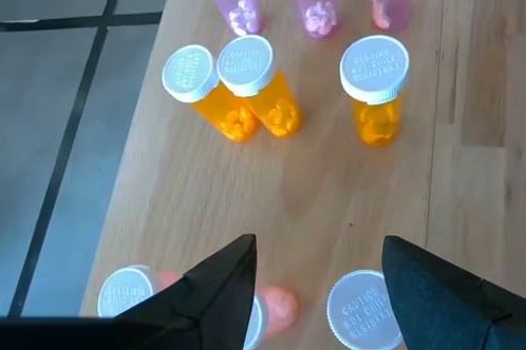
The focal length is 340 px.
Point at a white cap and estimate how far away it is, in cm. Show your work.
Position in the image: (375, 58)
Opposite edges: (374, 35), (374, 104)
Size in the image = 104 - 35 = 69 px
Real size ~ 2.7 cm
Depth = focal length * real size / size in the image = 340 * 2.7 / 69 = 13.3 cm
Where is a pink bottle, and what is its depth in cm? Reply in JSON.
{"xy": [244, 19], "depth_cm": 21.4}
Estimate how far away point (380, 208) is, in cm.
17.6
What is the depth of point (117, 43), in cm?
164.0
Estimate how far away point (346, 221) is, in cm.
17.9
